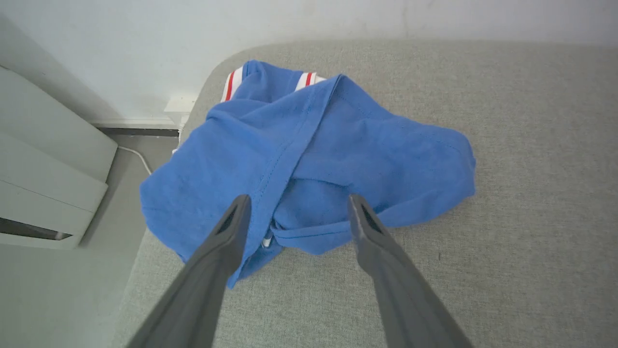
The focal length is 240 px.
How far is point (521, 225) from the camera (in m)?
0.167
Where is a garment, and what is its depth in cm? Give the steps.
Pixel: (314, 145)
Endpoints: (141, 209), (404, 118)
Apparent size = √((404 − 141)² + (209 − 118)²) = 278 px
Actual size ≈ 22.4 cm
Distance = focal length × actual size / apparent size = 240 × 22.4 / 278 = 19.3 cm
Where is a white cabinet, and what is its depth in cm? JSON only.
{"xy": [48, 183], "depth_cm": 55.9}
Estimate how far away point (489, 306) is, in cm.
14.7
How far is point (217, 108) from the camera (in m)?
0.213
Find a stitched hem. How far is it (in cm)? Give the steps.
Pixel: (284, 154)
Endpoints: (264, 175), (286, 185)
Apparent size = √((286 − 264)² + (185 − 175)²) = 24 px
Actual size ≈ 1.7 cm
Distance = focal length × actual size / apparent size = 240 × 1.7 / 24 = 17.0 cm
